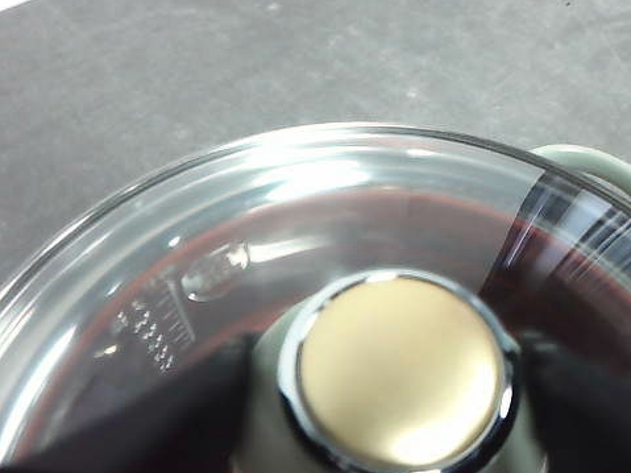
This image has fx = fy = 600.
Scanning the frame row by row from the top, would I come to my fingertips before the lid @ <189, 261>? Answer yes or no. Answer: no
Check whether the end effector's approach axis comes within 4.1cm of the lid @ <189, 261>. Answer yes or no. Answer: no
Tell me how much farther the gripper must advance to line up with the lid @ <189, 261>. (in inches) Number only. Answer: 3
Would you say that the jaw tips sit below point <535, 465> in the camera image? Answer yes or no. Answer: no
